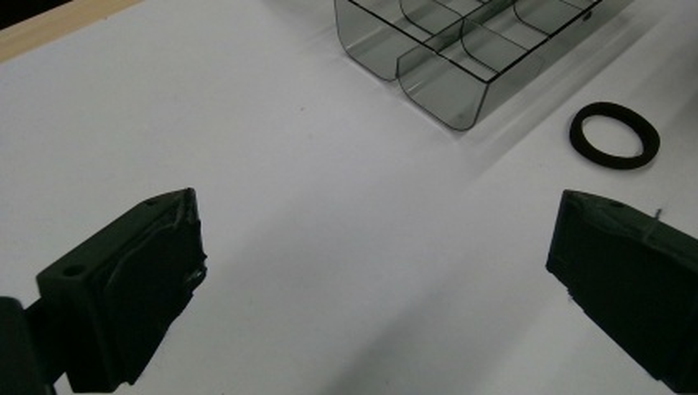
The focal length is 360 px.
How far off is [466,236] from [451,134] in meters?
0.068

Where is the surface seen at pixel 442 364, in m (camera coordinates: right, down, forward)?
(0.040, 0.072, 0.153)

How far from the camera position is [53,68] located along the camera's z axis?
271 millimetres

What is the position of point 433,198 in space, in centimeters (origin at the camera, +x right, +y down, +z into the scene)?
(4.6, 0.0, 19.5)

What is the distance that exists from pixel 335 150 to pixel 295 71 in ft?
0.257

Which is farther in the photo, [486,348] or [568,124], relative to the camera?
[568,124]

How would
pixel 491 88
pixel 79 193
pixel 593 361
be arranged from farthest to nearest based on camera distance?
pixel 79 193 → pixel 491 88 → pixel 593 361

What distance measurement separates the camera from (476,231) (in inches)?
7.23

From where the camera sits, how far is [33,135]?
235 mm

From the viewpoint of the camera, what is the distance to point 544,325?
0.158 m

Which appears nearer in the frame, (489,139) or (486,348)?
(486,348)

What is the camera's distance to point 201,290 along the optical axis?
17.5 centimetres

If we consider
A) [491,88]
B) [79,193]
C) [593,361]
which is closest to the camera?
[593,361]

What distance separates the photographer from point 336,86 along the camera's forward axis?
244 mm

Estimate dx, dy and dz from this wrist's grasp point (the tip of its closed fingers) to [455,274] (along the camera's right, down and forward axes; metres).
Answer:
(0.041, 0.029, 0.059)

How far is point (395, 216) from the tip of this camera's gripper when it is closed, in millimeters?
79

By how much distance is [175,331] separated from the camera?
166 mm

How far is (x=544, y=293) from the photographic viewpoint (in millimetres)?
165

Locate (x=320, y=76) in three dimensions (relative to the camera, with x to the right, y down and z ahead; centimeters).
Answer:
(-2.1, -8.5, 25.0)

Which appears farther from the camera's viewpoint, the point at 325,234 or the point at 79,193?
the point at 79,193

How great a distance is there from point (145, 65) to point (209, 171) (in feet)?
0.404

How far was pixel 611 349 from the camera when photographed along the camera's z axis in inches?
5.97

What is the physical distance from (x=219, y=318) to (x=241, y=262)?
1.12 inches

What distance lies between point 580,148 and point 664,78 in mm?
94

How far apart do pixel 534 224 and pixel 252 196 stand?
5.97 inches

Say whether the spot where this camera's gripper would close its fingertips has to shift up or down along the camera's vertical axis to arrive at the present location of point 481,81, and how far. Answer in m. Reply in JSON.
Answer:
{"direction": "up", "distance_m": 0.066}

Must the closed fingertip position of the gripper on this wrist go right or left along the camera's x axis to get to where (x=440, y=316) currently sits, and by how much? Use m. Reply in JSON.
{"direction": "right", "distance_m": 0.032}
